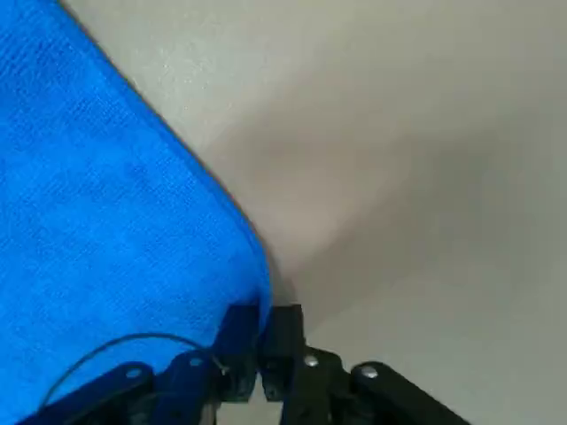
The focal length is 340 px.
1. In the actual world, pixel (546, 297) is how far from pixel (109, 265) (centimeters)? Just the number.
21.5
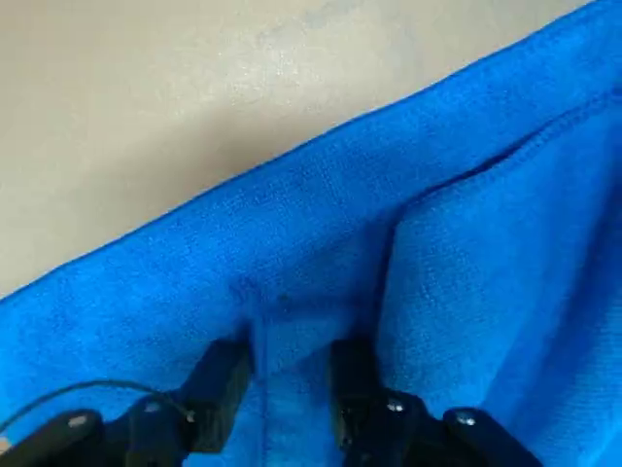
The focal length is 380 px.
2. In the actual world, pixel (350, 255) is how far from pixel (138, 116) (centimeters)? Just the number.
9.6
